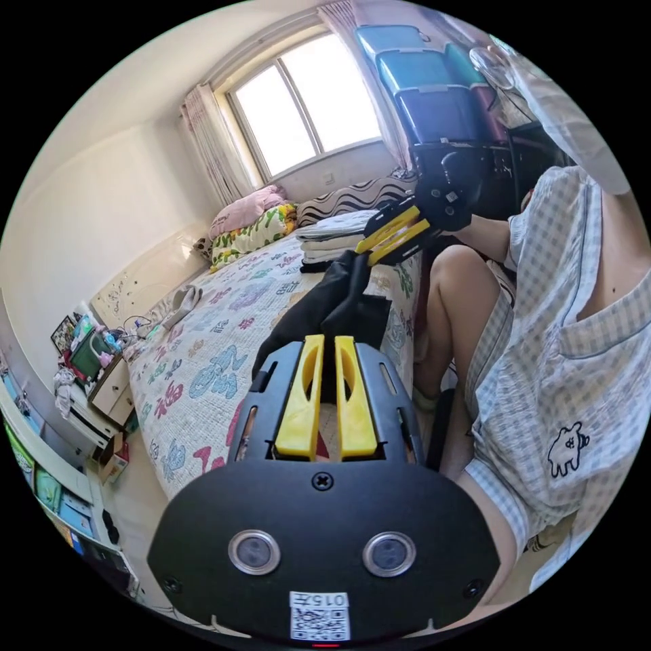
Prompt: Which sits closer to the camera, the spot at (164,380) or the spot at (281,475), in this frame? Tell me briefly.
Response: Pretty sure it's the spot at (281,475).

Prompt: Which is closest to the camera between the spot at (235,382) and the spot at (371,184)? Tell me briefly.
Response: The spot at (235,382), I think.

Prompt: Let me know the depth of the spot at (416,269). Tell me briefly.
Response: Depth: 61.1 cm.

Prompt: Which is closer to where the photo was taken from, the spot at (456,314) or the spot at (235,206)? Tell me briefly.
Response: I'd say the spot at (456,314).

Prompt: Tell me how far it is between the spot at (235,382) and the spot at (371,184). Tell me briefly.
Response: ~142.7 cm

